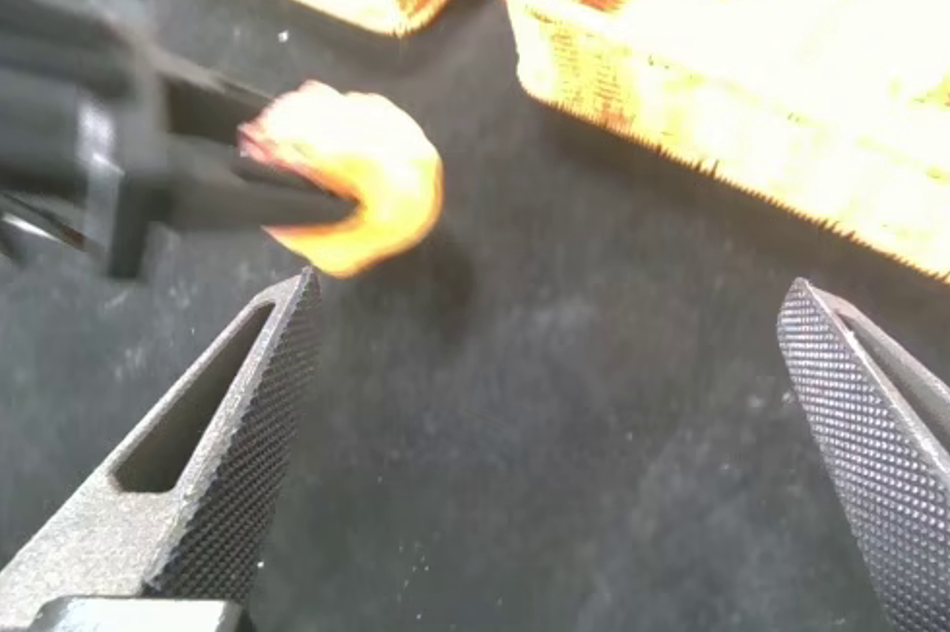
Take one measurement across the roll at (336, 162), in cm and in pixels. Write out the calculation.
Real size ≈ 7.6 cm
Endpoints: (300, 88), (384, 258)
Size in pixels = √((384 − 300)² + (258 − 88)²) = 190 px
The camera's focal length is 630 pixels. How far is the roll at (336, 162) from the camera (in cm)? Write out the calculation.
Distance = focal length × real size / size in pixels = 630 × 7.6 / 190 = 25.2 cm
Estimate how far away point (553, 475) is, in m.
0.27
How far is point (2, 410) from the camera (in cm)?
34.6
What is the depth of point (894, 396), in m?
0.10
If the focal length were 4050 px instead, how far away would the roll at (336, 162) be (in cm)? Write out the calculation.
Distance = focal length × real size / size in pixels = 4050 × 7.6 / 190 = 162.0 cm
